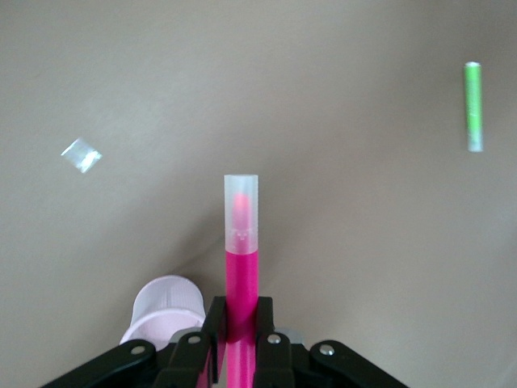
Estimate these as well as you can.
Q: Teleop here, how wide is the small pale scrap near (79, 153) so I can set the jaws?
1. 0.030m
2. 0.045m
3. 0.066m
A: 1
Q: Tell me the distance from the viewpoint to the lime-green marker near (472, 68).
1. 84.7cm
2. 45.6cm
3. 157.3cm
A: 2
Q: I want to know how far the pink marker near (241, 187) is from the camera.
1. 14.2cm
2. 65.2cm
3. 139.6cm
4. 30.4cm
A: 1
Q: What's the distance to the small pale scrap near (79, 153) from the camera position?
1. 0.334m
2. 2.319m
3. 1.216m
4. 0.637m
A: 1
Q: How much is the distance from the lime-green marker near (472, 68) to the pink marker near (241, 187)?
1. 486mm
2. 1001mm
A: 1
